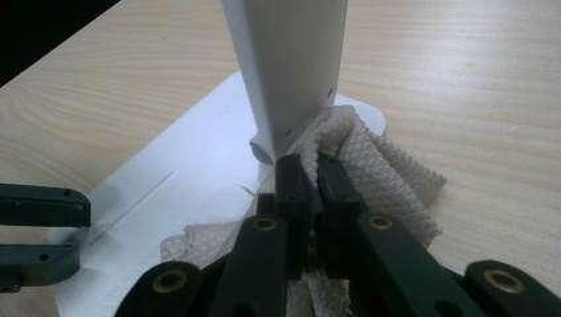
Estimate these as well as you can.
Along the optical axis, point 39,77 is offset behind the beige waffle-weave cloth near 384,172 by 0.247 meters.
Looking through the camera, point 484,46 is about 0.179 meters away.
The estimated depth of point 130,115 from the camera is 0.237 meters.
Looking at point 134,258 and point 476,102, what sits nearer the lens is point 134,258.
